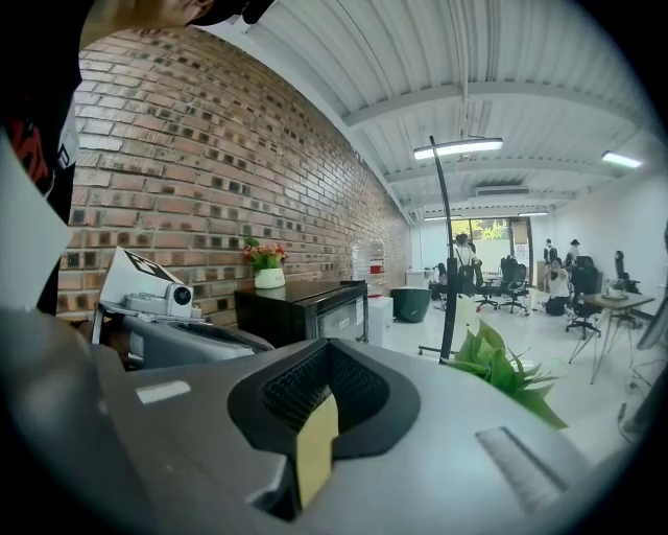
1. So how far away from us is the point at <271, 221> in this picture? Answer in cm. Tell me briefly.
The point at <271, 221> has a depth from the camera of 74.9 centimetres.
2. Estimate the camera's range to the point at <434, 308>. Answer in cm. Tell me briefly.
The point at <434, 308> sits 298.5 centimetres from the camera.
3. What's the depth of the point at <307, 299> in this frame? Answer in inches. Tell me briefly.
The range from the camera to the point at <307, 299> is 16.3 inches.
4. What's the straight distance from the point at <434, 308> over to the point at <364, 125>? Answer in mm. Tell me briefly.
The real-world distance between the point at <434, 308> and the point at <364, 125> is approximately 3535 millimetres.
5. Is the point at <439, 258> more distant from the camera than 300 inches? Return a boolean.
false
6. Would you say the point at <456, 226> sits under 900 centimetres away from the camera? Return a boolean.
true
